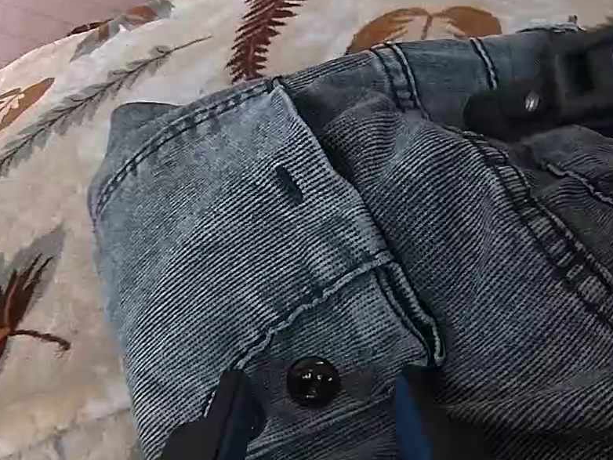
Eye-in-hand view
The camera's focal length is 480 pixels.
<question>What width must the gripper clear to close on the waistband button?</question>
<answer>about 1.3 cm</answer>
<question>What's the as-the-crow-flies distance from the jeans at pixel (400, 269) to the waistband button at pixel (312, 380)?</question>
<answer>about 3.3 cm</answer>
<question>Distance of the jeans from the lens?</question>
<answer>about 11.1 cm</answer>
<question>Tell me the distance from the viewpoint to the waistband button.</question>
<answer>about 11.0 cm</answer>
